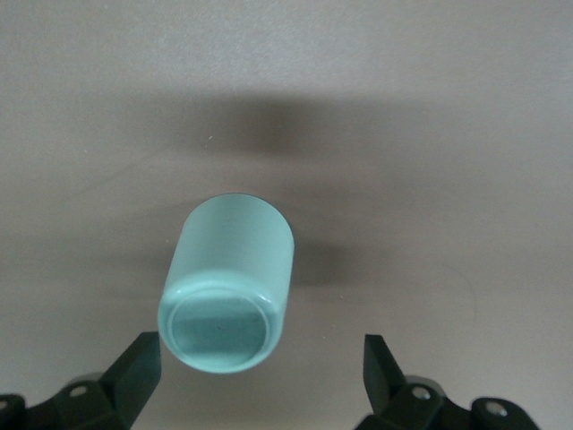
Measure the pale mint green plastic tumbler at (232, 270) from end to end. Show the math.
True size ≈ 10.2 cm
Edge pixels: (206, 371), (253, 196)
Apparent size = √((253 - 206)² + (371 - 196)²) = 181 px
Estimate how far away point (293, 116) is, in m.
0.202
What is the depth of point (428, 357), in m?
0.270
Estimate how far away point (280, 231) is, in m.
0.209
